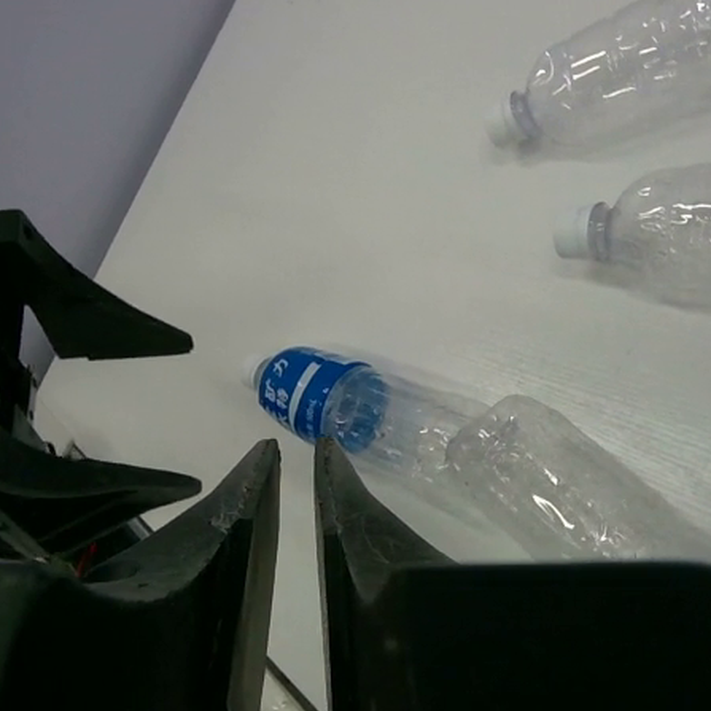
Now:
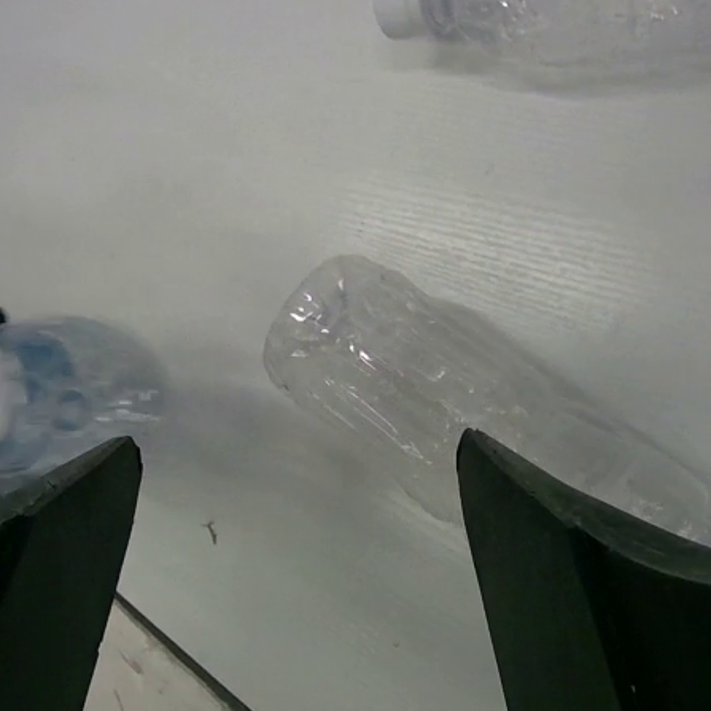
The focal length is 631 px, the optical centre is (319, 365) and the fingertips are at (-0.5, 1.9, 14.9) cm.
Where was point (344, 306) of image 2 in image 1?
[515, 431]
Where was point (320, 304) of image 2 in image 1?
[499, 427]
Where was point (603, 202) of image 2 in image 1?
out of view
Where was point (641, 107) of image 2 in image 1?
out of view
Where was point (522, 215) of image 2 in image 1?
[653, 387]
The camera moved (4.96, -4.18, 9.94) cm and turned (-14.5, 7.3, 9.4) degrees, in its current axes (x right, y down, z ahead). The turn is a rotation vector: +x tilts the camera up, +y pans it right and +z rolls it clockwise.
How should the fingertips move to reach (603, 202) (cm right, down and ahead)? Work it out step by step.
Match in image 1: out of view, so can't triangulate
Depth by eye ~ 23.3 cm
Right of the camera = (x - centre x) * depth / focal length = (603 - 319) * 23.3 / 631 = 10.5 cm
Down from the camera = (y - centre y) * depth / focal length = (202 - 365) * 23.3 / 631 = -6.0 cm
From the fingertips = (right, down, depth) - fingertips = (10.5, -6.0, 23.3) - (-0.5, 1.9, 14.9) = (11.0, -7.9, 8.4) cm
Between the fingers? no
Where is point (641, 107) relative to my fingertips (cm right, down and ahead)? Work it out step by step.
Match in image 1: out of view, so can't triangulate
Depth by eye ~ 22.6 cm
Right of the camera ~ 11.7 cm
Down from the camera ~ -9.4 cm
From the fingertips = (right, down, depth) - fingertips = (11.7, -9.4, 22.6) - (-0.5, 1.9, 14.9) = (12.2, -11.3, 7.7) cm
Between the fingers? no
